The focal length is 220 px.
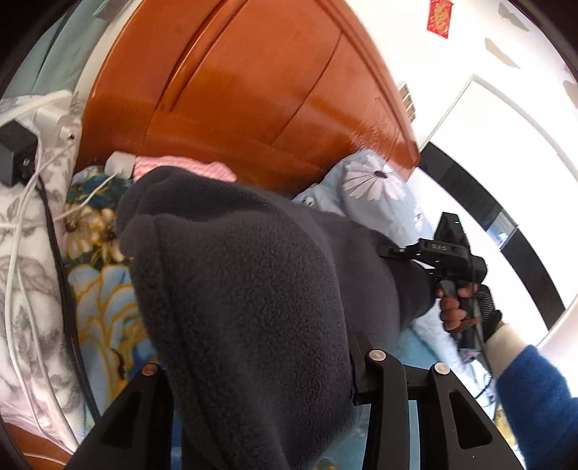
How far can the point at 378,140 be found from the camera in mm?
782

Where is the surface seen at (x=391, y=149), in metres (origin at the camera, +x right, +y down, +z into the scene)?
(0.479, -0.503, 0.916)

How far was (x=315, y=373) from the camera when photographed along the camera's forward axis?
0.219 ft

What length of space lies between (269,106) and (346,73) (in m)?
0.261

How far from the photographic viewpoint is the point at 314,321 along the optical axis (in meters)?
0.072

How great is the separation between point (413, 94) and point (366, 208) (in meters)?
0.999

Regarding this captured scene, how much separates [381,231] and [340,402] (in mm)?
572

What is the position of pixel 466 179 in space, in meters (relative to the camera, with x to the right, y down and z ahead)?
(1.454, -0.618, 1.352)

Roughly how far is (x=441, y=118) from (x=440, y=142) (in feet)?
0.741

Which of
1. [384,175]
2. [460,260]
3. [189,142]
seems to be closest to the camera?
[460,260]

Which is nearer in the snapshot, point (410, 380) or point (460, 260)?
point (410, 380)

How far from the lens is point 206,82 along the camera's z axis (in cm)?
28.7

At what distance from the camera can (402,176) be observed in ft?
4.157

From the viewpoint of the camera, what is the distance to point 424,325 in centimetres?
48.0

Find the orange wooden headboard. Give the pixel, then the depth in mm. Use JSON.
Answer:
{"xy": [253, 83], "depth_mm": 342}

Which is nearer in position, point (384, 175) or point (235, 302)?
point (235, 302)

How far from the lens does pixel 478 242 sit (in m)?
1.328

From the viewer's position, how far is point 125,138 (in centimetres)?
26.3
